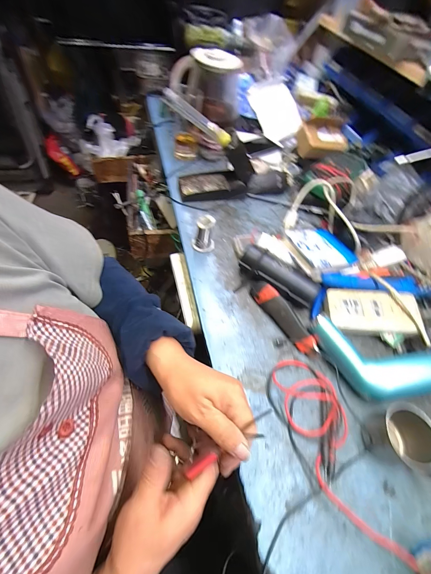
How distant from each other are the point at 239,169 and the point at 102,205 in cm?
119.1

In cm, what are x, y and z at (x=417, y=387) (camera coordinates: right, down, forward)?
(29.4, 14.7, 36.9)

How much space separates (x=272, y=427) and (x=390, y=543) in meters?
0.160

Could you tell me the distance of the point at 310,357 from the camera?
1.369 feet

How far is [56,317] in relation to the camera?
0.826 ft

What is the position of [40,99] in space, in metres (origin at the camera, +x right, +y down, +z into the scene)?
(-0.952, -1.026, 1.381)

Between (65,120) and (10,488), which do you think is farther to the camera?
(65,120)

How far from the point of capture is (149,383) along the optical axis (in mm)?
332

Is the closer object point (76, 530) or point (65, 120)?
point (76, 530)

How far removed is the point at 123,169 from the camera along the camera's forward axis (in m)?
0.859

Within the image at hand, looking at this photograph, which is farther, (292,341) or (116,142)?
(116,142)

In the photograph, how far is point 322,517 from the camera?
12.14 inches

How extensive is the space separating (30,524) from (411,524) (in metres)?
0.425

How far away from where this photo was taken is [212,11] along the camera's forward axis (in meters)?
0.618

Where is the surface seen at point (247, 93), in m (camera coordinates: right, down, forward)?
(0.100, -0.602, 0.787)

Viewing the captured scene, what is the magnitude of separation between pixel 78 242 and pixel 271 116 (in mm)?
874

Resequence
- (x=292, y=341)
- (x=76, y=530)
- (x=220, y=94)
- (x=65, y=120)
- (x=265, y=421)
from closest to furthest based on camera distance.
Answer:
(x=76, y=530)
(x=265, y=421)
(x=292, y=341)
(x=220, y=94)
(x=65, y=120)

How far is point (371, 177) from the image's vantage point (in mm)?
648

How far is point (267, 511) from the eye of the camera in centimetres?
30.2

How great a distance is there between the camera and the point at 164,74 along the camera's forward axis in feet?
2.742

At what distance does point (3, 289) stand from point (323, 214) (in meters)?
0.643

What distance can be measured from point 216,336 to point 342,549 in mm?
294

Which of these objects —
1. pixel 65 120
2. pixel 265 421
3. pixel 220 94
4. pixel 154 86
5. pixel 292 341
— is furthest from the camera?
pixel 65 120
